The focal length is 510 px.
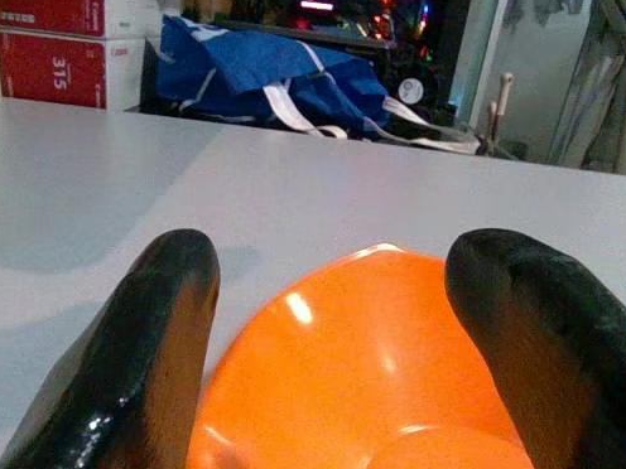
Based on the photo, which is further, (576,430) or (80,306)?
(80,306)

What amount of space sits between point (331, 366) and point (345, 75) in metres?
0.68

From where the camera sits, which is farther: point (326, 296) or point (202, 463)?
point (326, 296)

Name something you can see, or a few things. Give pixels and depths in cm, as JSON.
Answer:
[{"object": "bowl", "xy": [398, 392], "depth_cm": 21.8}]

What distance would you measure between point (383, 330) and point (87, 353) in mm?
172

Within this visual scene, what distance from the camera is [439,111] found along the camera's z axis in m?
1.06

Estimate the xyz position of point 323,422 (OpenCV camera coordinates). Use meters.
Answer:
(0.004, 0.067, 0.185)

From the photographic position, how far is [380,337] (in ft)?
0.73

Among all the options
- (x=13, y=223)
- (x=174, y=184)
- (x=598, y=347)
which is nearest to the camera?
(x=598, y=347)

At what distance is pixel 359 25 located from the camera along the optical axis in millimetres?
1143

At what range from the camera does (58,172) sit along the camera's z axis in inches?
17.55

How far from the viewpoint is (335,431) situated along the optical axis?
0.618 ft

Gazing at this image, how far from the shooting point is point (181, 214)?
1.286 ft

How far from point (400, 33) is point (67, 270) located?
104.1 centimetres

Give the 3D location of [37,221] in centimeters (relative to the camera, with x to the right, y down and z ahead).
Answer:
(-19.3, -0.9, 34.9)

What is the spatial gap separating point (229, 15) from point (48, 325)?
101.4cm

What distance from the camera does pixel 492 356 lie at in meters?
0.09

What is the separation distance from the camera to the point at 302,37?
0.98m
